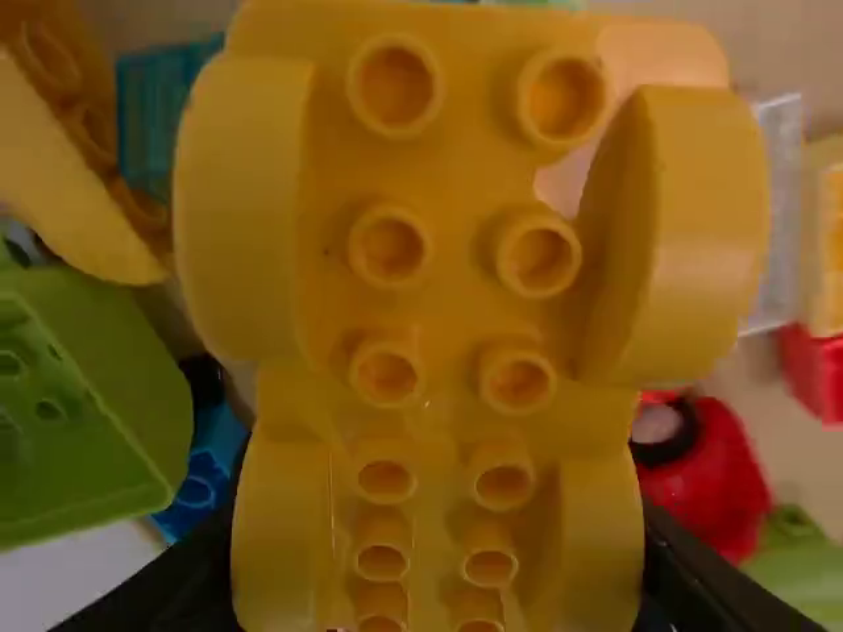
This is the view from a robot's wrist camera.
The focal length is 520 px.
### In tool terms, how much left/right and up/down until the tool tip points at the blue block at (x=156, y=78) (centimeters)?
6.3 cm to the left, then 7.1 cm up

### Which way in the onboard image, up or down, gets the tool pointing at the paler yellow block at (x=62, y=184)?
Up

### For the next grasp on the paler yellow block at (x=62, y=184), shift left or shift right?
Left

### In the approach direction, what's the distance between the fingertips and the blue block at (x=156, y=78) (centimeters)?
5.7 cm

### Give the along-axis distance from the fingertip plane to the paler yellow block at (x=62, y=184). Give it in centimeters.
4.1 cm

